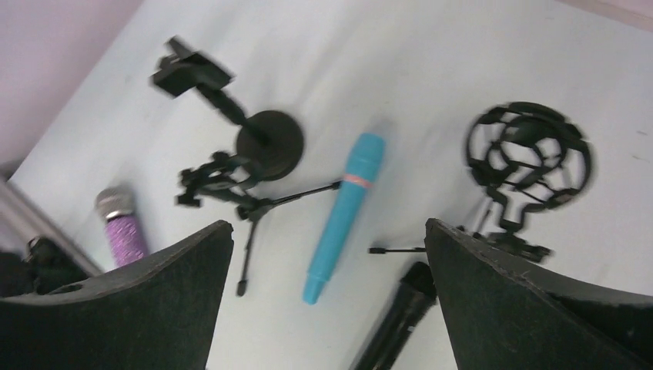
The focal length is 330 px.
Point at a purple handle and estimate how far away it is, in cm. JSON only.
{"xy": [123, 230], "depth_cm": 48.9}
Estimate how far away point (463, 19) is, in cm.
49.0
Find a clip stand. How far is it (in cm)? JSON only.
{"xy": [270, 136], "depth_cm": 49.4}
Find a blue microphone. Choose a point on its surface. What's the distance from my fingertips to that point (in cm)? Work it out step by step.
Where the fingertips would meet: pixel (328, 224), depth ≈ 14.9 cm
Blue microphone: pixel (366, 156), depth ≈ 43.0 cm
Ahead = object depth - fingertip depth = 43.0 - 14.9 = 28.1 cm
Right of the fingertips ≈ 4.8 cm
Down from the fingertips ≈ -5.6 cm
Straight-line distance = √(ahead² + right² + down²) = √(28.1² + 4.8² + (-5.6)²) = 29.1 cm
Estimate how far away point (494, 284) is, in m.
0.09
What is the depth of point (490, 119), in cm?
28.5
